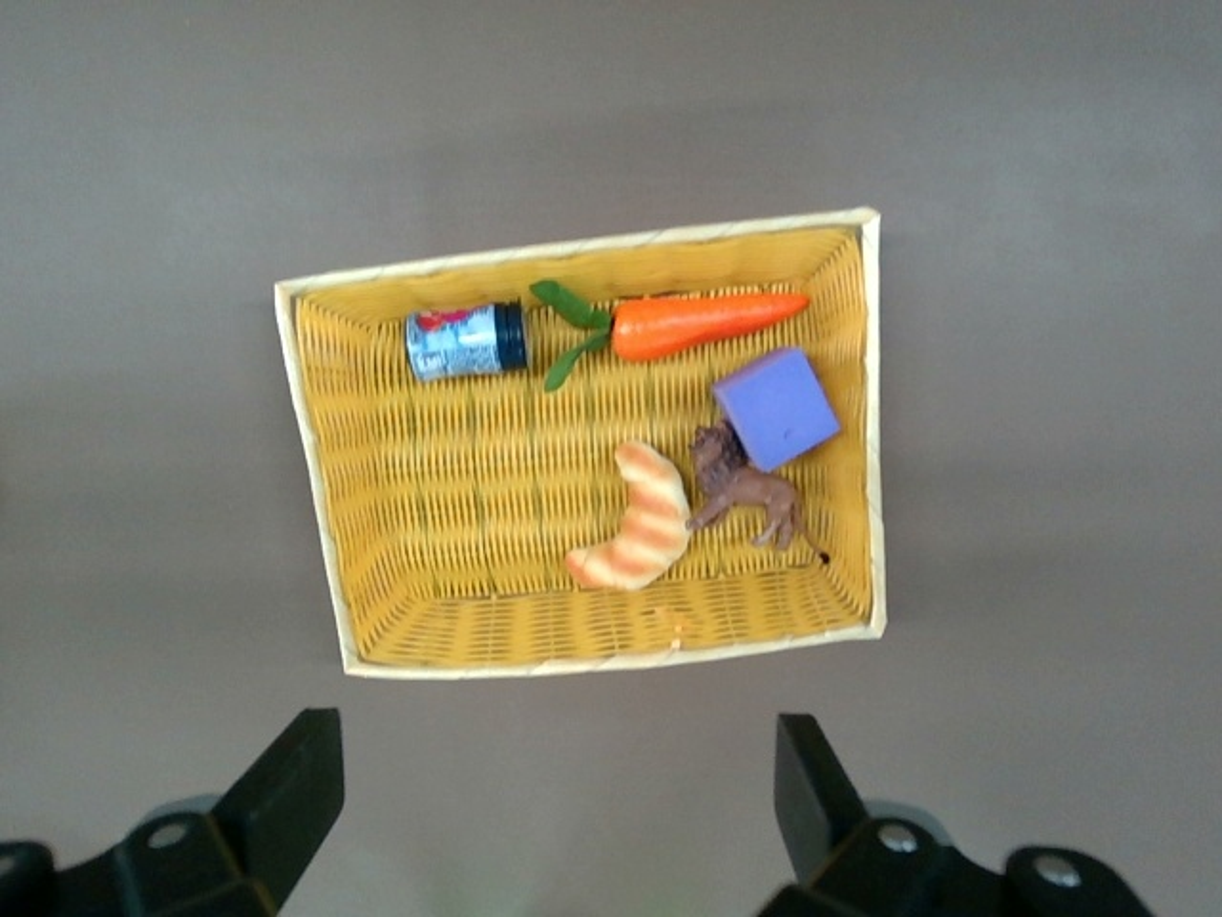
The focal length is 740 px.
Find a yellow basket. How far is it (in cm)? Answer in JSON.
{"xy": [455, 486], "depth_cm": 55.9}
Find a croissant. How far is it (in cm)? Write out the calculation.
Location: (652, 539)
Edges: (610, 585), (669, 461)
Size in pixels = sqrt((669 - 610)^2 + (585 - 461)^2) = 137 px
Actual size: about 10.1 cm
Distance from the camera = focal length * actual size / size in pixels = 740 * 10.1 / 137 = 54.6 cm
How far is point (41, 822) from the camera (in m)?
0.616
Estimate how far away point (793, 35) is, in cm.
50.1
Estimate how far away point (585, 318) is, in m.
0.511
